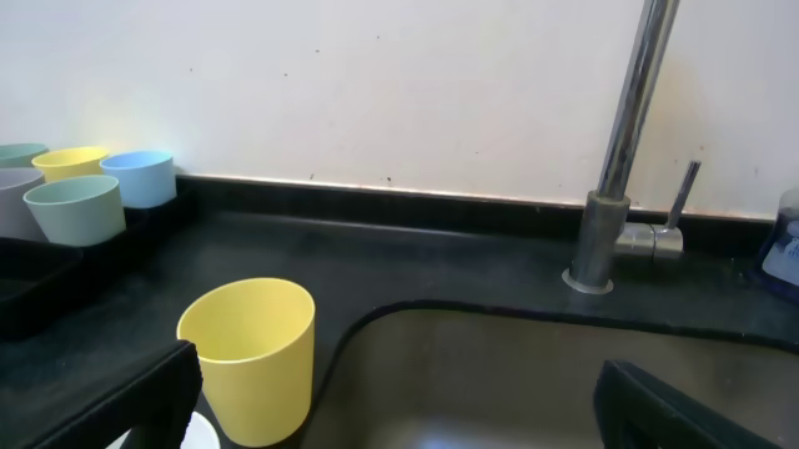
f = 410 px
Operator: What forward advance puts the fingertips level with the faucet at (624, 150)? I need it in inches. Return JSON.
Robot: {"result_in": 10.3}
